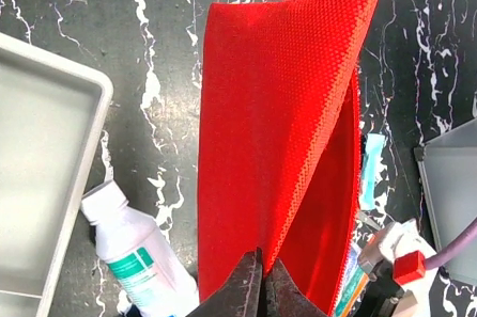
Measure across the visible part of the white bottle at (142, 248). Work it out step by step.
Real size ≈ 4.1 cm
Edge pixels: (112, 271), (162, 235)
Size in pixels = √((162 − 112)² + (271 − 235)²) = 62 px
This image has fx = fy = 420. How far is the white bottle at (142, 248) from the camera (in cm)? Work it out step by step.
Depth = focal length × real size ÷ size in pixels = 420 × 4.1 ÷ 62 = 27.8 cm
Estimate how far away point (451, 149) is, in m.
0.400
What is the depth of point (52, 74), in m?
0.265
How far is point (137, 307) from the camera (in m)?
0.299
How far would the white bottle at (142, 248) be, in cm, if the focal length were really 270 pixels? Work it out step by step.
Depth = focal length × real size ÷ size in pixels = 270 × 4.1 ÷ 62 = 17.9 cm
